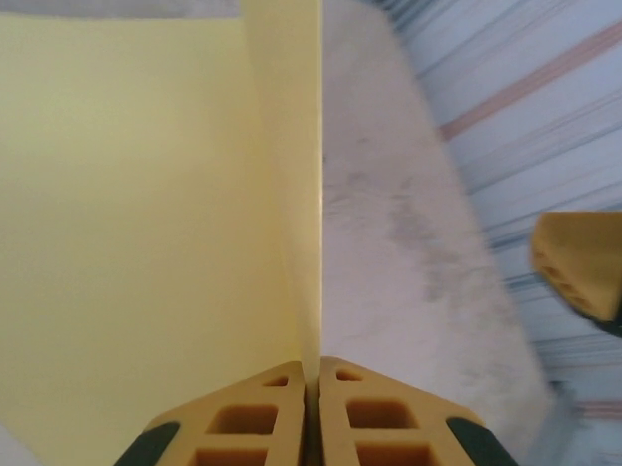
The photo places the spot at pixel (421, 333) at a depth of 45 centimetres.
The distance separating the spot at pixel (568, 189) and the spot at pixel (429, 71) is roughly 31 centimetres.
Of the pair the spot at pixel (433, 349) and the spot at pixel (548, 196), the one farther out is the spot at pixel (548, 196).
